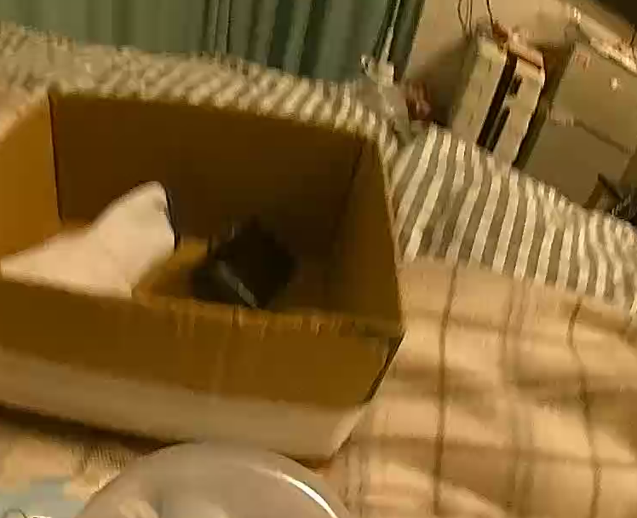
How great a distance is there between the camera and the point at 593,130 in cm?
182.1

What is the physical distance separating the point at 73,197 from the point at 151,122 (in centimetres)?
8.8

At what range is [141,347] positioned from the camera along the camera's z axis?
0.19 m

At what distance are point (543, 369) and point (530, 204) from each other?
21.1 centimetres

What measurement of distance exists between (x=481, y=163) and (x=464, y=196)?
0.12 m

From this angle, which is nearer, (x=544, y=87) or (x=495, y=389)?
(x=495, y=389)

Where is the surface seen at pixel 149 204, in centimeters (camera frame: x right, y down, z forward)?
(-10.4, -3.7, 32.0)

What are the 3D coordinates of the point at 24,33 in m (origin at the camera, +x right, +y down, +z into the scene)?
(-0.408, -0.371, 0.657)

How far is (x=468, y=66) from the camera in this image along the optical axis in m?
1.88

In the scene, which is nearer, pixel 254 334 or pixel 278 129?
pixel 254 334

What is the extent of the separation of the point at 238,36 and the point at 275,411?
243.7 cm

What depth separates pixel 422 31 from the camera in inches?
85.49

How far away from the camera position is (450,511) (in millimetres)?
243

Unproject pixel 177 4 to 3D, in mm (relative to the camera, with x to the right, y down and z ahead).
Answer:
(-508, -1087, 1958)

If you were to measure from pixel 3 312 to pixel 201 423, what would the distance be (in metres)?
0.10

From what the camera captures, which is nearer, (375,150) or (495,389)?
(495,389)

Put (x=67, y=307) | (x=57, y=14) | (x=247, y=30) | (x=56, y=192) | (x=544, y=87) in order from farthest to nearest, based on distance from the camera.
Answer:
(x=247, y=30) → (x=544, y=87) → (x=57, y=14) → (x=56, y=192) → (x=67, y=307)

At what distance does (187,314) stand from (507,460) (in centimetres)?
18.5

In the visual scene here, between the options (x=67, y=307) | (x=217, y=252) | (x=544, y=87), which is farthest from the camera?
(x=544, y=87)

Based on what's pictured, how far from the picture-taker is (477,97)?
1850 mm

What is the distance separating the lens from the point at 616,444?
0.26m

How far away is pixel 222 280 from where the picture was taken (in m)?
0.32

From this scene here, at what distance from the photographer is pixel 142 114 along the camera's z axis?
1.064 feet
